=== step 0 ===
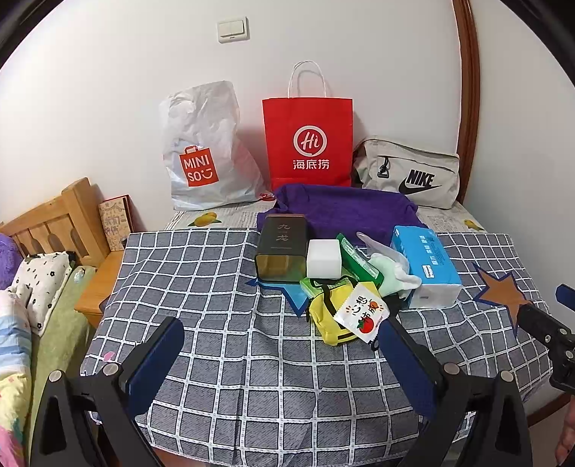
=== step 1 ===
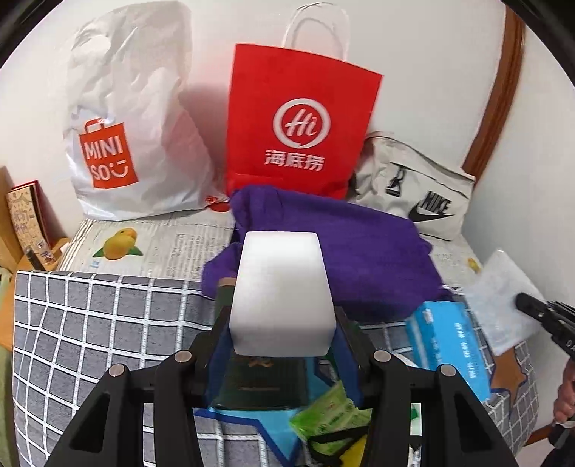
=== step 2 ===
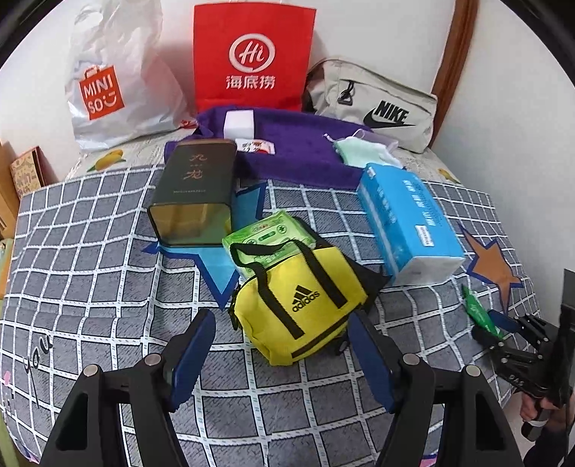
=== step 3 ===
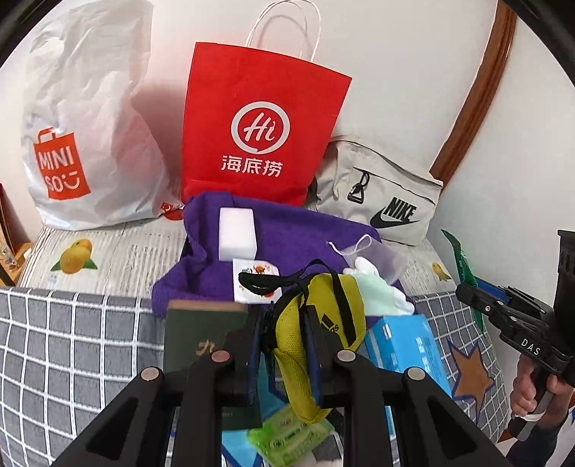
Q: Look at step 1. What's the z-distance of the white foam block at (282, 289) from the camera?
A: 0.113 m
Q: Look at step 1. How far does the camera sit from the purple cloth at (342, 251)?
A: 0.360 m
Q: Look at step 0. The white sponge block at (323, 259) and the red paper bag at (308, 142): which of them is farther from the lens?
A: the red paper bag
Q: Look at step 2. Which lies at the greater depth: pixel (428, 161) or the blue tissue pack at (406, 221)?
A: pixel (428, 161)
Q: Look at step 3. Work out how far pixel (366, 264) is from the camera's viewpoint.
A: 0.341 m
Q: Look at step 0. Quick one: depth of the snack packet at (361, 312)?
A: 0.280 m
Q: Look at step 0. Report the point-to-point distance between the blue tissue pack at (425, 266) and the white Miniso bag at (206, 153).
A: 0.494 m
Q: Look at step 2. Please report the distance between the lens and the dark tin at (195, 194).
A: 0.191 m
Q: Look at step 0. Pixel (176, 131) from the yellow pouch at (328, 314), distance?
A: 0.494 m
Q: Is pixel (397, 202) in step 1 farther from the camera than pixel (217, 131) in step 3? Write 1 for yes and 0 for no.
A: 1
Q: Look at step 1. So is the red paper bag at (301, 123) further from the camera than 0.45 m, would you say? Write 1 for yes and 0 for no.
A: 0
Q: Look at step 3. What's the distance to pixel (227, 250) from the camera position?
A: 0.297 m
